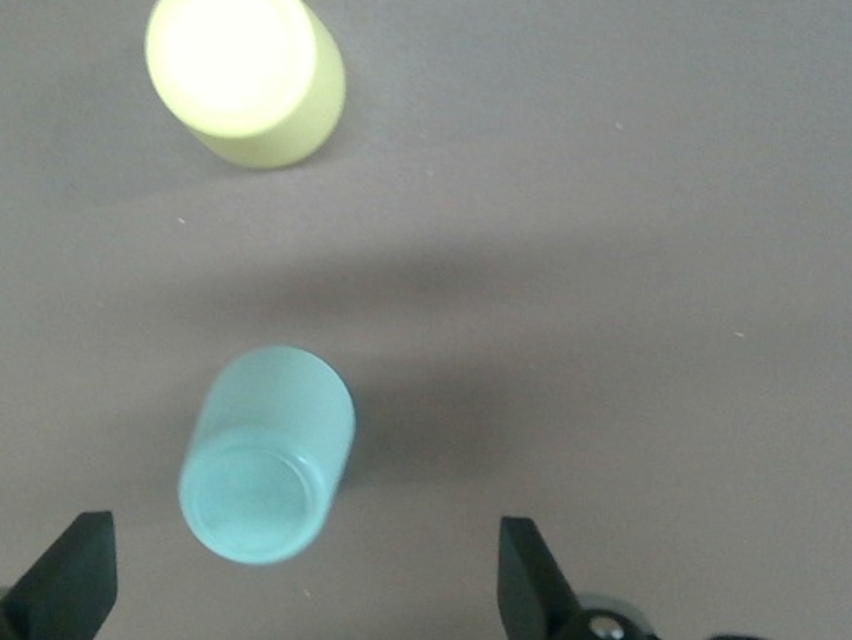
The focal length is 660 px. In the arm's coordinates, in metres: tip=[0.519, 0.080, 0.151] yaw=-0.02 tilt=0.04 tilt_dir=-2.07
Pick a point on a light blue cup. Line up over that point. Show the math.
Light blue cup: at (272, 439)
Going straight down, the gripper lands at: (336, 375)
Offset right in the picture ≈ -0.021 m
Offset up in the picture ≈ -0.004 m
Picture right, in the arm's axes = (cos(yaw), sin(yaw)) = (cos(-0.02), sin(-0.02)) = (1.000, -0.020)
Picture up, in the arm's axes = (-sin(yaw), cos(yaw)) = (0.020, 1.000)
Move = offset right × picture right + offset up × picture up = -0.021 × (1.000, -0.020) + (-0.004) × (0.020, 1.000) = (-0.021, -0.004) m
Goal = tip + move = (0.519, 0.080) + (-0.021, -0.004) = (0.498, 0.076) m
Length of the move = √((-0.021)² + (-0.004)²) = 0.021 m
Lined up already (within 0.02 m)? 0.021 ≥ 0.02, so no
